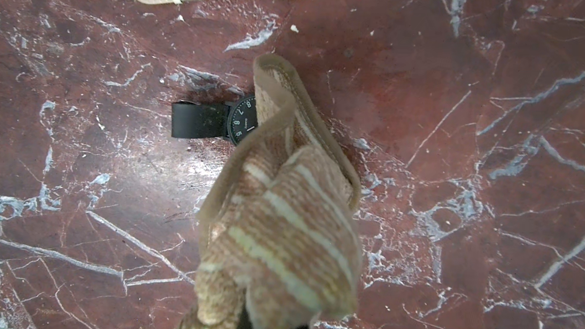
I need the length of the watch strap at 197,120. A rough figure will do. 34 mm.
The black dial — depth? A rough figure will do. 189 mm.
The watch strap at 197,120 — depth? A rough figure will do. 177 mm.
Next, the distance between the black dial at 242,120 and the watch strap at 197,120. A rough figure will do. 29 mm.
